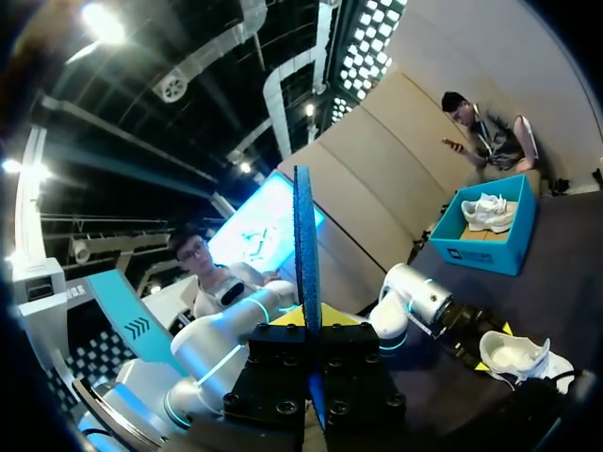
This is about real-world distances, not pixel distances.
A straight line from point (479,161) to point (403,255) would be 5 feet long.
In this photo, of point (307,68) and point (403,255), the one closer to the camera is point (403,255).
Along the camera's viewing axis, point (213,189) is 18 feet out.
Judging by eye, point (479,161) is 4 feet from the camera.
As for point (319,82) and point (383,268), the farther away is point (319,82).
